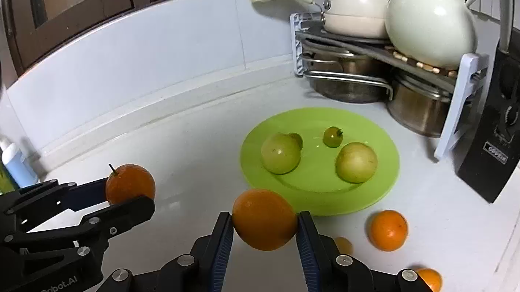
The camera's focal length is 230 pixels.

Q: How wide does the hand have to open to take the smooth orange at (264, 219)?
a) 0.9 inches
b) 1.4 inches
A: b)
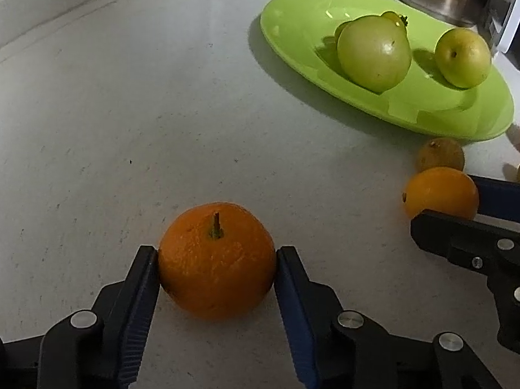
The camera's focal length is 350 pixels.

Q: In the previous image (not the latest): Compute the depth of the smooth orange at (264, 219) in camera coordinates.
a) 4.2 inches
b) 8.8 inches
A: a)
